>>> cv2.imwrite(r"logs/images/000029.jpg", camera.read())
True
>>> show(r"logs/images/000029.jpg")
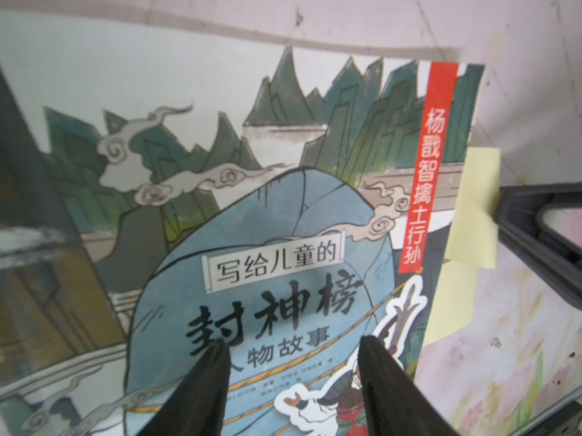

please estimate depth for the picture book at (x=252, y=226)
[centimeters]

8.1 centimetres

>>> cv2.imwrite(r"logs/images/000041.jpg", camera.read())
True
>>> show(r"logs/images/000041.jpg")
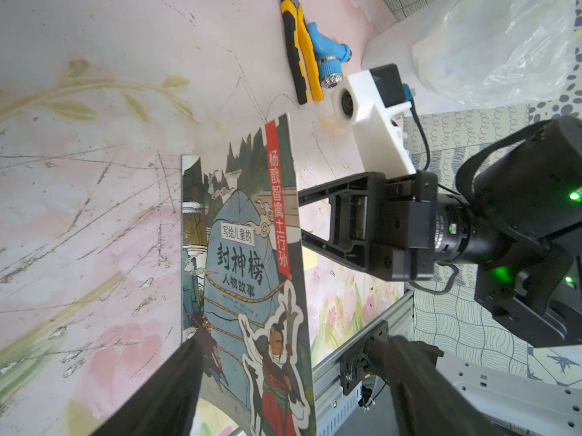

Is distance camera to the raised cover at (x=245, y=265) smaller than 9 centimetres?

No

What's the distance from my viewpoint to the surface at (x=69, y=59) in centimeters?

18.7 centimetres

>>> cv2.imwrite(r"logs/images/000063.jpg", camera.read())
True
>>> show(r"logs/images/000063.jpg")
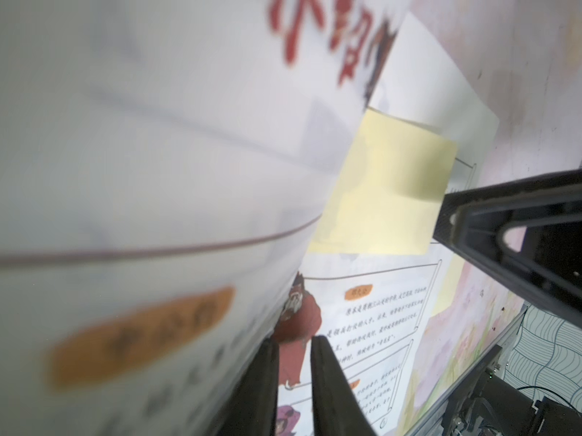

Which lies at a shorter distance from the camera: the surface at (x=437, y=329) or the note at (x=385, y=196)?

The note at (x=385, y=196)

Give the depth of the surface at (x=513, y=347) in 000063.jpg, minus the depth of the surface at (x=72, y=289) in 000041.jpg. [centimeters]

37.8 centimetres

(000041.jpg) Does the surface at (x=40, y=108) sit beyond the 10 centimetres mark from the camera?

Yes

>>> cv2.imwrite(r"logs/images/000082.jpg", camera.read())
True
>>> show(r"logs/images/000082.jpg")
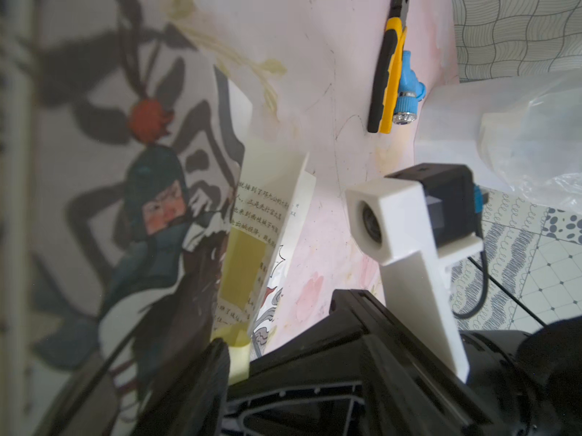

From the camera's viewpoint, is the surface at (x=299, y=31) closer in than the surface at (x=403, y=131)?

Yes

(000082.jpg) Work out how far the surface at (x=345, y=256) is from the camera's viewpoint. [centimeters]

37.5 centimetres

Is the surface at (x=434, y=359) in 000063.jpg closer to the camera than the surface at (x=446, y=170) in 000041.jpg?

Yes

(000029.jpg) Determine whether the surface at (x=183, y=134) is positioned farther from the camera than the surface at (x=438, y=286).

No

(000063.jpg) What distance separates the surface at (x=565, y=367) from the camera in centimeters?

50.1 centimetres

